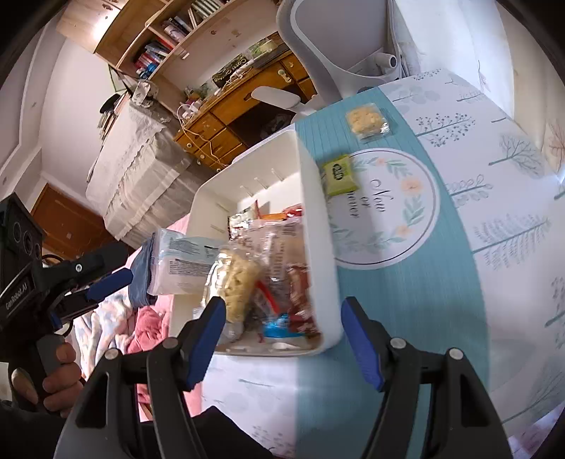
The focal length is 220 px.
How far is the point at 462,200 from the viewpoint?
0.20 meters

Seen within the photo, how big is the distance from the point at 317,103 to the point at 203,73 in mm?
1079

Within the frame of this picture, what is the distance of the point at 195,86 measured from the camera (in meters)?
1.27

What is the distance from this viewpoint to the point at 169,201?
5.042ft

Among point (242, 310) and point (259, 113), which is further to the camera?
point (259, 113)

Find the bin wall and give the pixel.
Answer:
[318,219]

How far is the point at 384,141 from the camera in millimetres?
307

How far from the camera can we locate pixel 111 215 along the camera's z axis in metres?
1.71

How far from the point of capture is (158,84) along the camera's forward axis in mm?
1066

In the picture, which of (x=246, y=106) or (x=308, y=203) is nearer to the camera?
(x=308, y=203)

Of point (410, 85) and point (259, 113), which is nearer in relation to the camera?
point (410, 85)

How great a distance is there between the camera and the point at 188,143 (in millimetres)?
1203

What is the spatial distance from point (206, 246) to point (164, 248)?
8.0cm

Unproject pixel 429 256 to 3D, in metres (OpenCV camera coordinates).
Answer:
(0.167, 0.016, 0.207)

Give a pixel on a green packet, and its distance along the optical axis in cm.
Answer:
(340, 174), 31.2 cm

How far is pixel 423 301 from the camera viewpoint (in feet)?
0.63

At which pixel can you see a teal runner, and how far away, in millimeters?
(406, 300), 205 millimeters

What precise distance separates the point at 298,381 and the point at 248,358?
90mm

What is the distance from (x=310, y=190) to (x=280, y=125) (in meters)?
1.45

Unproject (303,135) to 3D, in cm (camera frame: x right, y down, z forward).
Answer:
(4.4, -24.1, 44.1)
